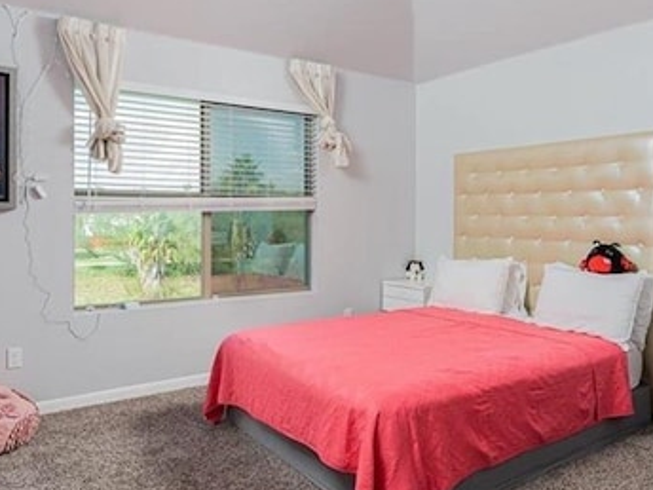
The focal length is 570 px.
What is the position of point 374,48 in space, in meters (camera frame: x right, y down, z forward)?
(0.40, -1.62, 4.56)

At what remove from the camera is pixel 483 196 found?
4.36 m

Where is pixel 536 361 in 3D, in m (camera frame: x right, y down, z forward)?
(1.01, 0.55, 2.74)

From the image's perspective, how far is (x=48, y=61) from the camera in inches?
136

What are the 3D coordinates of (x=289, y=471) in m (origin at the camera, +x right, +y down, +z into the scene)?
(-0.17, 1.05, 2.72)

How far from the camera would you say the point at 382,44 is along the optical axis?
179 inches

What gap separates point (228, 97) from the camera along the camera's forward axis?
13.4 feet

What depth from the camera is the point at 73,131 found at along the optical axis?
3.57 metres

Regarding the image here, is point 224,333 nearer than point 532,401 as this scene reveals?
No

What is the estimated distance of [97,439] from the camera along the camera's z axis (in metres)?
3.13

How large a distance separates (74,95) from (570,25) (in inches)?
128

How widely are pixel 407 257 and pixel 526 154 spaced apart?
156 cm

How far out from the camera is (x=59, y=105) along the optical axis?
11.5 ft

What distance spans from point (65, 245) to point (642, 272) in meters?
3.51

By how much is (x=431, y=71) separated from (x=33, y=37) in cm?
303

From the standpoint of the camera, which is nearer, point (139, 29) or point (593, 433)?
point (593, 433)

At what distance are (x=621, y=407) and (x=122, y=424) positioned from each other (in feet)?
8.94

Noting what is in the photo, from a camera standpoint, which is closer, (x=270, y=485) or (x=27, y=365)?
(x=270, y=485)

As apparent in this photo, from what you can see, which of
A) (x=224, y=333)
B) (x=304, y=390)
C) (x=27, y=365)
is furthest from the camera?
(x=224, y=333)

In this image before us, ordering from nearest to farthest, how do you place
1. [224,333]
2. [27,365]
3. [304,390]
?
[304,390], [27,365], [224,333]

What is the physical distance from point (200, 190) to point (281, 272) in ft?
3.11

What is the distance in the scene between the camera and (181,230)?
4106 mm

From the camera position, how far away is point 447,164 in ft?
15.8
